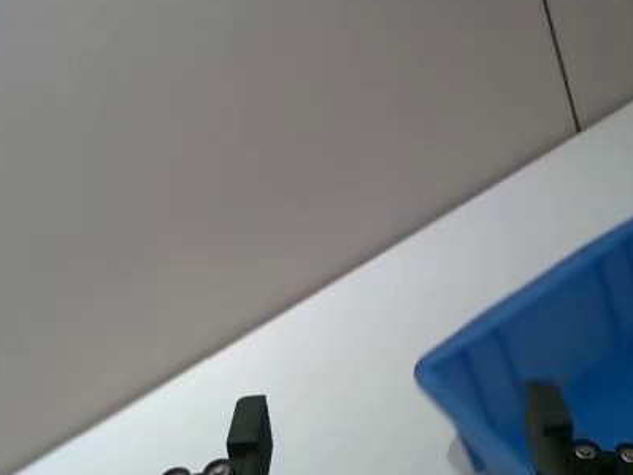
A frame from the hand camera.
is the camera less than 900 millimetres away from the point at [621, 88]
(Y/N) Y
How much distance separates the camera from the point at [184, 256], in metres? 0.53 metres
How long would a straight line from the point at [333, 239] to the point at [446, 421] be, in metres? 0.23 metres
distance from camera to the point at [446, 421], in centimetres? 38 centimetres
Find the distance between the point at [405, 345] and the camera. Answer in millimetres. 459 millimetres
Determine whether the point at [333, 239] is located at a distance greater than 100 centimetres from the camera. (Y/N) N
